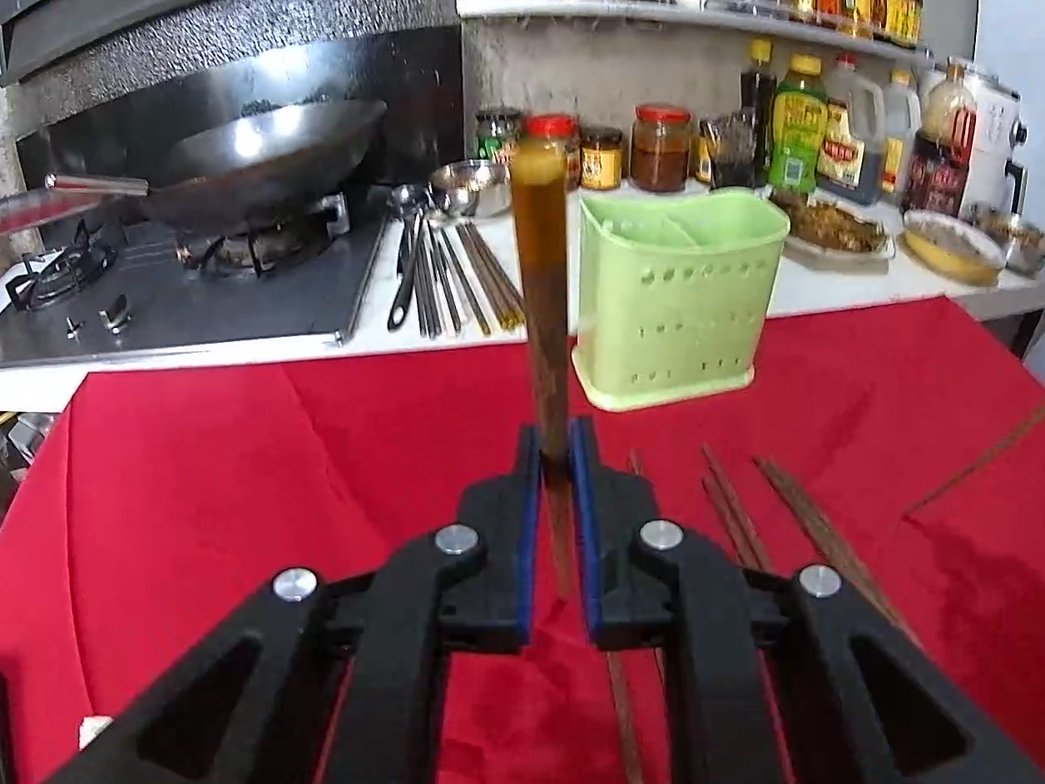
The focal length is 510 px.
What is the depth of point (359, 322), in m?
0.47
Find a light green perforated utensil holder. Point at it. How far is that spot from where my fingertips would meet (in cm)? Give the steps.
Where the fingertips would meet: pixel (548, 449), depth ≈ 13.1 cm
Light green perforated utensil holder: pixel (677, 279), depth ≈ 32.0 cm
Ahead = object depth - fingertip depth = 32.0 - 13.1 = 18.9 cm
Right of the fingertips ≈ 8.2 cm
Down from the fingertips ≈ -5.8 cm
Total distance = √(ahead² + right² + down²) = √(18.9² + 8.2² + (-5.8)²) = 21.4 cm
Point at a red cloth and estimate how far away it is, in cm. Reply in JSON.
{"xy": [169, 493], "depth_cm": 27.8}
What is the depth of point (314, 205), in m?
0.57
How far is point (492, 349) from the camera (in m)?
0.43
